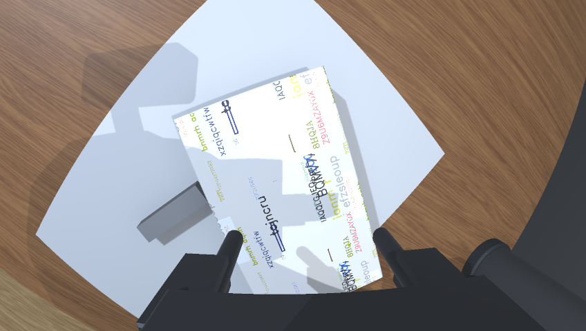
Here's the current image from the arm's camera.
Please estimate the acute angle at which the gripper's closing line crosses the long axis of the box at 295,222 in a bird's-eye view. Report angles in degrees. approx. 71 degrees
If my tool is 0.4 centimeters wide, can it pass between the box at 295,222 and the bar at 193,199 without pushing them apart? yep
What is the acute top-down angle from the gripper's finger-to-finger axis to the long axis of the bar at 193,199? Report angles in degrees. approx. 32 degrees
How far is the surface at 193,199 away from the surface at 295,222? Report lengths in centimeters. approx. 9.0 centimeters
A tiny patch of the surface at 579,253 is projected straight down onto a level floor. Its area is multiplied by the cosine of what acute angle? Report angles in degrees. approx. 90 degrees
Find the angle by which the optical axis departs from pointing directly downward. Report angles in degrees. approx. 16 degrees
